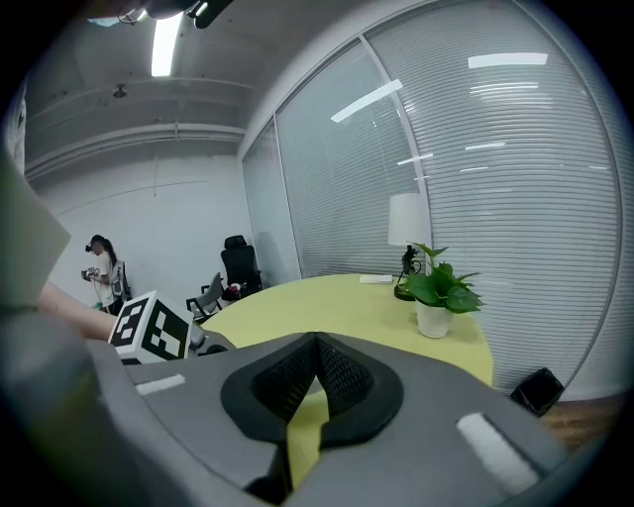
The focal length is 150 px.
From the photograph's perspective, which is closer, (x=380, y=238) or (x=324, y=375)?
(x=324, y=375)

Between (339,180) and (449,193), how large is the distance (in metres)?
0.640

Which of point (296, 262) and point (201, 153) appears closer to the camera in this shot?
point (296, 262)

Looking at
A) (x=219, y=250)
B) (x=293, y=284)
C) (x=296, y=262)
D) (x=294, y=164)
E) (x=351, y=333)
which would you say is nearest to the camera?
(x=351, y=333)

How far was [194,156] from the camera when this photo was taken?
169.6 centimetres

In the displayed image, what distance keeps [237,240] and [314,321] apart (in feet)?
6.855

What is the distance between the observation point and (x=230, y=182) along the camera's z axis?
2090 millimetres

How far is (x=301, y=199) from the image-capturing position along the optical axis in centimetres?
122.4

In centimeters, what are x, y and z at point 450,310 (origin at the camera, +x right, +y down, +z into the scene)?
(27.3, 11.5, 23.7)

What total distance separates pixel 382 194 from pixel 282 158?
1072mm

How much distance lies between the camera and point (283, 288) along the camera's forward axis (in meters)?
0.861

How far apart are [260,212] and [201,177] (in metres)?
1.191

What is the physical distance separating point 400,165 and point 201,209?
247.4 cm

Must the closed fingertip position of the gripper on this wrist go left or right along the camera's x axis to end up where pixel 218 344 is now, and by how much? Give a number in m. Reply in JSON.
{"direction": "left", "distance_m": 0.142}

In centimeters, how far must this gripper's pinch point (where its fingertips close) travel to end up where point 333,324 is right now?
38.4

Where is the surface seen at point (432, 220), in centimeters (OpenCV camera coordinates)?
(54.5, -16.3, 59.9)

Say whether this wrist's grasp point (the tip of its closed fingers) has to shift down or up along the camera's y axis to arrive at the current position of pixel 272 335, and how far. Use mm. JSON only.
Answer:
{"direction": "down", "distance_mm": 202}

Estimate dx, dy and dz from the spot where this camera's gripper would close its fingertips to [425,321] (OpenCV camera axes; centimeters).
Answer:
(26.6, 10.7, 19.0)

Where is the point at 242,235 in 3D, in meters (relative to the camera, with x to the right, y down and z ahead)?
(-1.212, -0.313, 2.252)

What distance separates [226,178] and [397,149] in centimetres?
245.7

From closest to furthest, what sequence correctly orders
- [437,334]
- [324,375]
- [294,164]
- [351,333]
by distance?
[324,375], [437,334], [351,333], [294,164]

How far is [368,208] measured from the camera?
2.714ft

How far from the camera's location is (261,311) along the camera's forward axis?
0.601 meters

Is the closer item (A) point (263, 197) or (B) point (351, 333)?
(B) point (351, 333)

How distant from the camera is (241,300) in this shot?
74.7 cm

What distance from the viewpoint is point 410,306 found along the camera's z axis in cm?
45.2

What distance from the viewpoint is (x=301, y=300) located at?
26.14 inches
